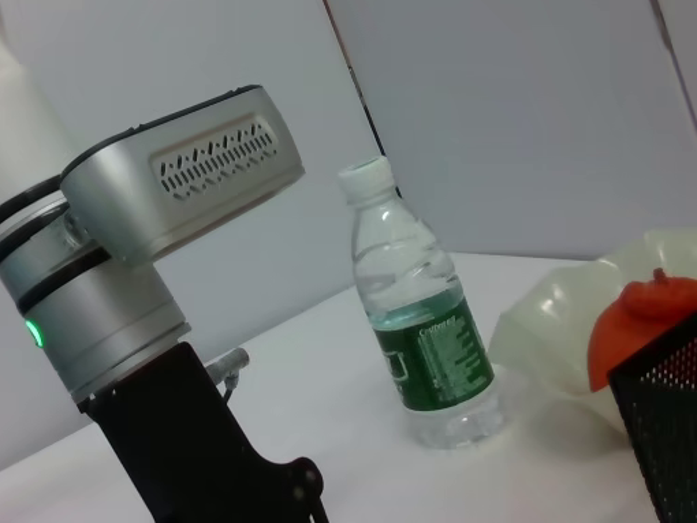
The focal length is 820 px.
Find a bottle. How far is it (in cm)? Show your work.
Position in the image: (410, 290)
Opposite edges: (363, 164), (468, 444)
Apparent size = sqrt((468 - 363)**2 + (444 - 164)**2) = 299 px
Physical size ~ 18.1 cm
Distance = focal length * physical size / apparent size = 820 * 18.1 / 299 = 49.6 cm
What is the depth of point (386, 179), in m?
0.487
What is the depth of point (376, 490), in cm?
49.5
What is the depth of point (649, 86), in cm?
60.9
